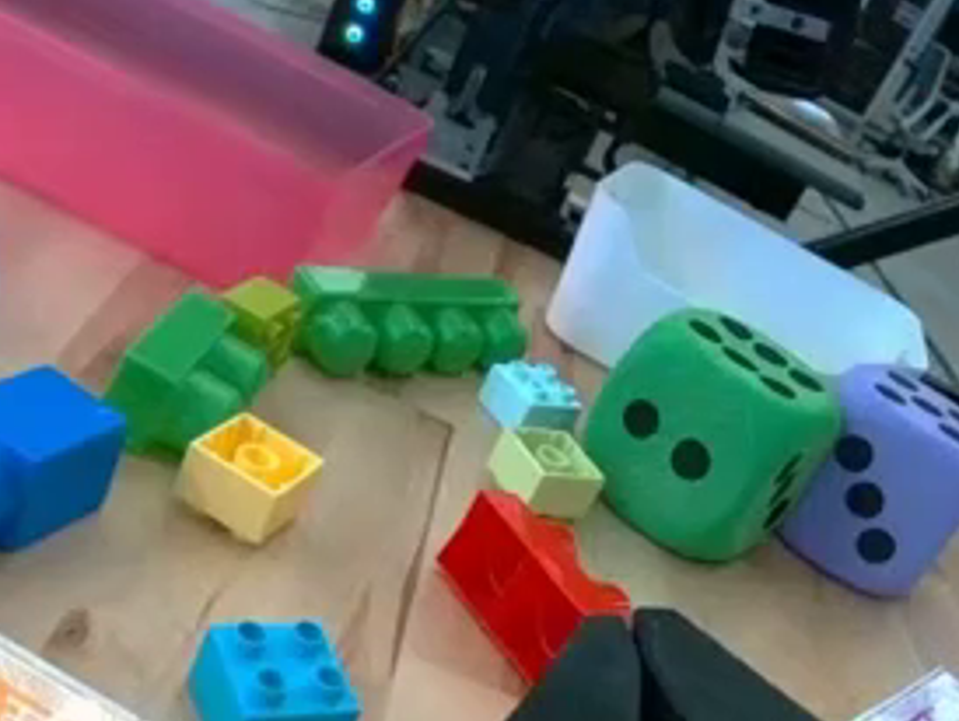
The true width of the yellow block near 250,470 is 3.6 centimeters.
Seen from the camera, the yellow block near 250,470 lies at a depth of 34.6 centimeters.
